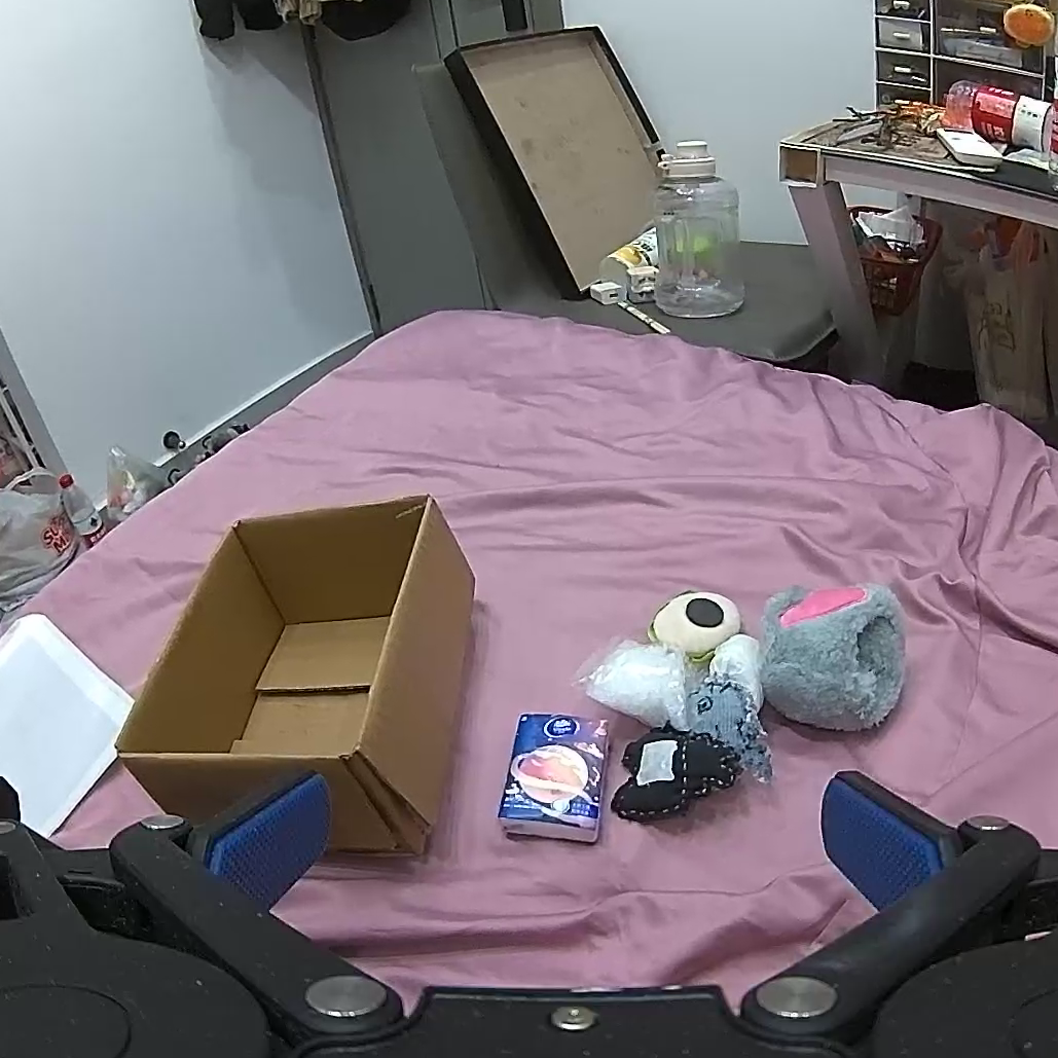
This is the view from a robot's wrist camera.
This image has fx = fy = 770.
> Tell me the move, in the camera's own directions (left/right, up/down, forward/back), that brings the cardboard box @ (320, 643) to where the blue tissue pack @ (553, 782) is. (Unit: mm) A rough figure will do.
164 mm to the right, 63 mm down and 121 mm back
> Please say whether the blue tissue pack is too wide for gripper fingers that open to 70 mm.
no
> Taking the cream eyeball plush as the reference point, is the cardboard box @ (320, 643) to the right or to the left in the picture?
left
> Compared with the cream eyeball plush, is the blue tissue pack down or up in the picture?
down
